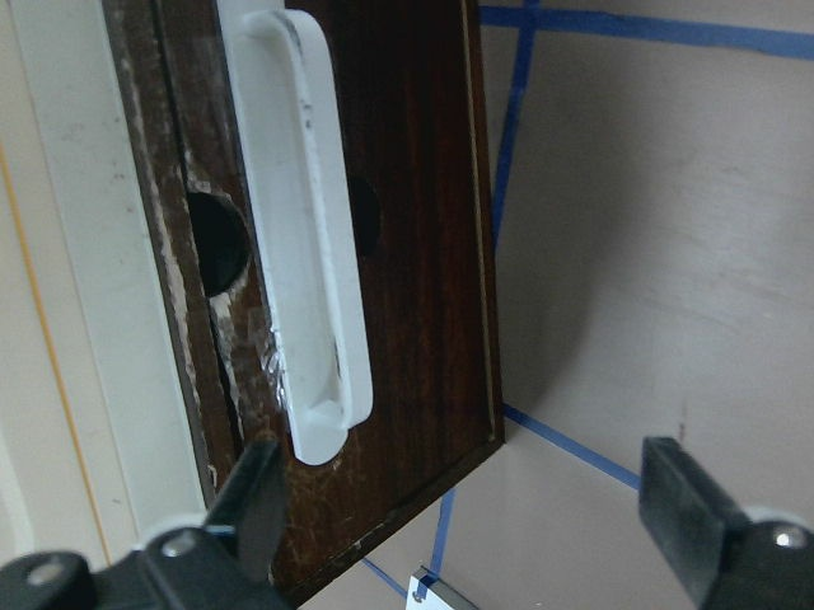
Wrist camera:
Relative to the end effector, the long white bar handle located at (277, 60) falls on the left.
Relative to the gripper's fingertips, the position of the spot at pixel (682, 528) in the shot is lower.
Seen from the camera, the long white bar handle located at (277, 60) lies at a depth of 22 cm.
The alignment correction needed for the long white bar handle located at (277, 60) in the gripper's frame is 6 cm to the left and 11 cm up.
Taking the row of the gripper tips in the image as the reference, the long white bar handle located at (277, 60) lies above it.
